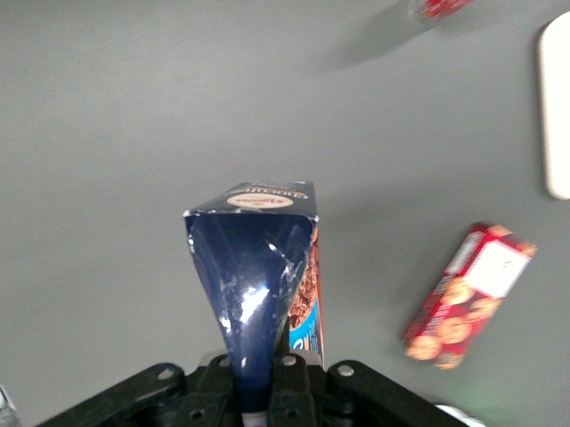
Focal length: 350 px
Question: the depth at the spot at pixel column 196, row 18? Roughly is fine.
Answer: 46 cm

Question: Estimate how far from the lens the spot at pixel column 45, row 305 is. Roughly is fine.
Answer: 54 cm

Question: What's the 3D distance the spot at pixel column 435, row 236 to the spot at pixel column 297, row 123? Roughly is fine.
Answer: 27 cm

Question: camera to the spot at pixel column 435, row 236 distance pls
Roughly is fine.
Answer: 54 cm

